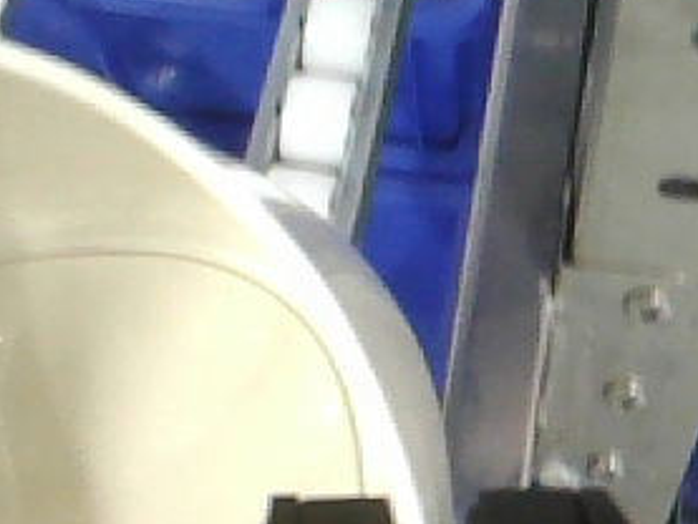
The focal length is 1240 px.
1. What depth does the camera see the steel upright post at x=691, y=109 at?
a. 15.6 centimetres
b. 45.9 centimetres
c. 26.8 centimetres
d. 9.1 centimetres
c
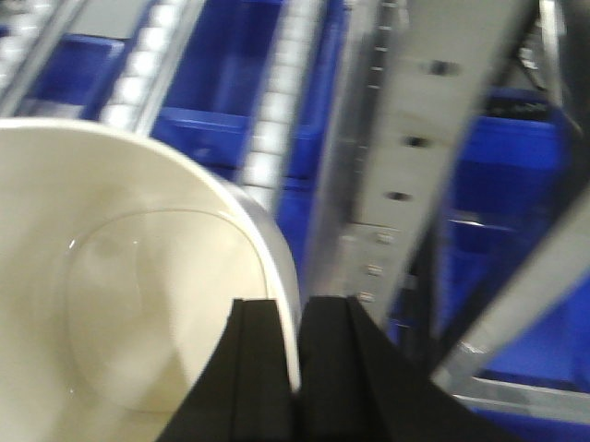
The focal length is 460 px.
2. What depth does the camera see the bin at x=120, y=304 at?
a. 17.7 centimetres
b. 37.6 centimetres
a
